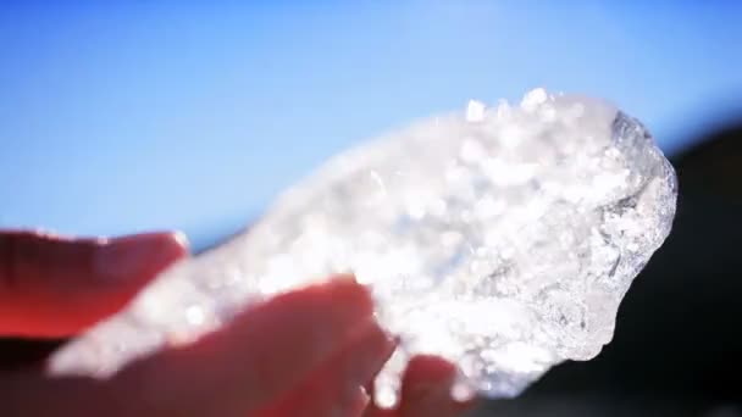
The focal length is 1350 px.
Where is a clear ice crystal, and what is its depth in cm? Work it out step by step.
Pixel: (441, 245)
Opposite edges: (50, 362), (675, 192)
Size in pixels = sqrt((675 - 50)^2 + (362 - 192)^2) = 648 px
Physical size ≈ 12.0 cm
Depth = focal length * physical size / size in pixels = 1350 * 12.0 / 648 = 25.0 cm
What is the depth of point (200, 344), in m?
0.20
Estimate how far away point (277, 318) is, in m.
0.20
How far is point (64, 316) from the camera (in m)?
0.23
